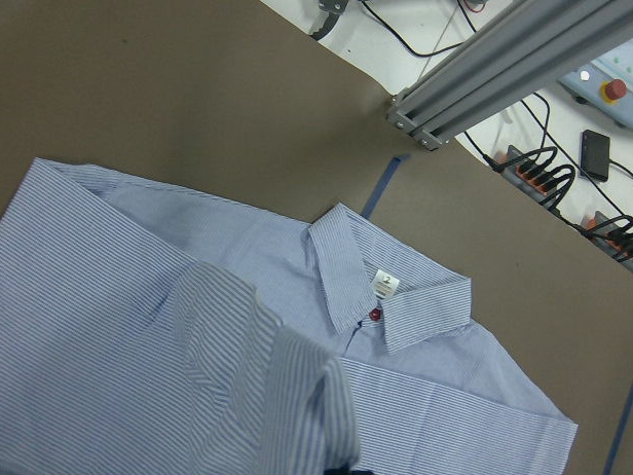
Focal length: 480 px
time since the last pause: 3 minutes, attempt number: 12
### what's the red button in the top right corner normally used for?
stopping a machine in an emergency

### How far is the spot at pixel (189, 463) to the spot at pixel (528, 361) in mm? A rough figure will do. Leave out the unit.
367

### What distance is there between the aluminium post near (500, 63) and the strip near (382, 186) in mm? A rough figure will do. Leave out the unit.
166

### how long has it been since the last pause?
it's been 3 minutes since the last pause.

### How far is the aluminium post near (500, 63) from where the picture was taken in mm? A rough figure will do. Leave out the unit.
372

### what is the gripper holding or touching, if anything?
striped shirt fabric

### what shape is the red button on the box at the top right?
it's round.

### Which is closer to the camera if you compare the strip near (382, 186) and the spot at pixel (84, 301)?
spot at pixel (84, 301)

